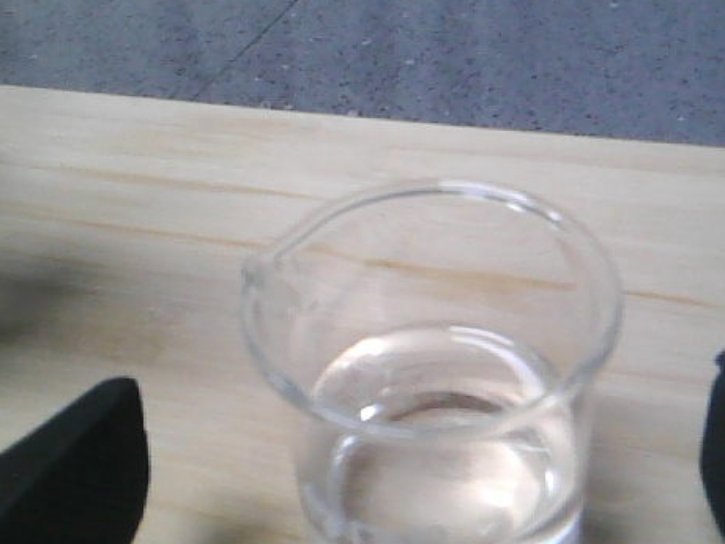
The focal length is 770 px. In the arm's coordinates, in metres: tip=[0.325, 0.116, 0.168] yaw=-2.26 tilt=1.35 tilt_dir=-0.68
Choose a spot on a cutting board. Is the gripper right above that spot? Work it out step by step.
Cutting board: pixel (90, 223)
Spot straight below the gripper: (449, 538)
Offset right in the picture ≈ -0.096 m
Offset up in the picture ≈ 0.102 m
Picture right, in the arm's axes = (cos(yaw), sin(yaw)) = (cos(-2.26), sin(-2.26)) = (-0.636, -0.772)
Picture up, in the arm's axes = (-sin(yaw), cos(yaw)) = (0.772, -0.636)
Move = offset right * picture right + offset up * picture up = -0.096 * (-0.636, -0.772) + 0.102 * (0.772, -0.636) = (0.140, 0.009) m
New position = tip + move = (0.325, 0.116) + (0.140, 0.009) = (0.465, 0.125) m
Length of the move = sqrt(0.140^2 + 0.009^2) = 0.140 m
Lined up (within 0.02 m)? 0.140 >= 0.02, so no
